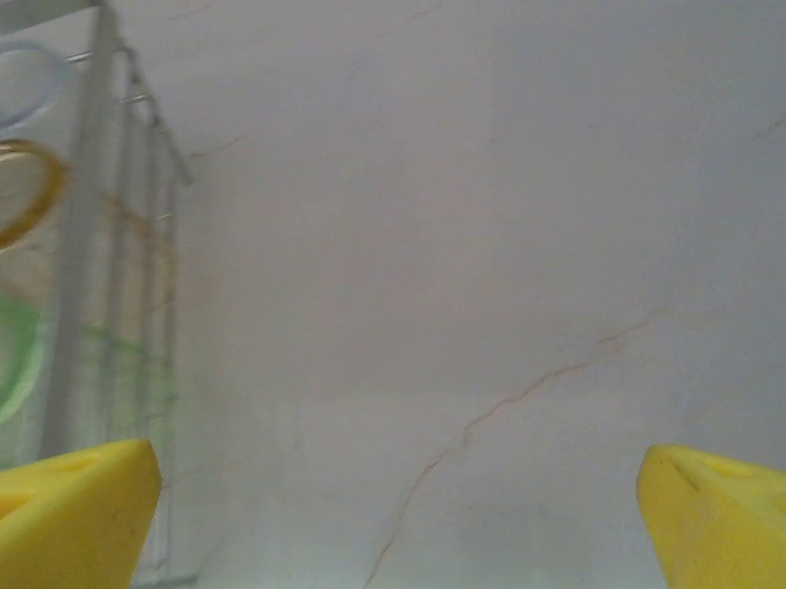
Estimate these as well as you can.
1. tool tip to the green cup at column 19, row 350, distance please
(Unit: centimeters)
18.3
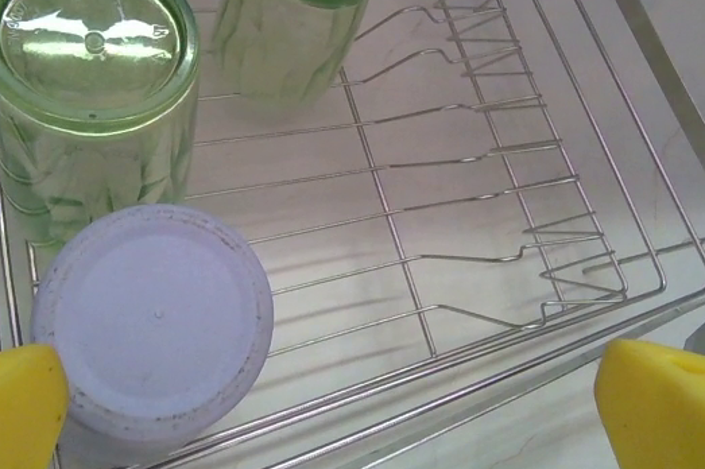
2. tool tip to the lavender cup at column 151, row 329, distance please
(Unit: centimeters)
5.8
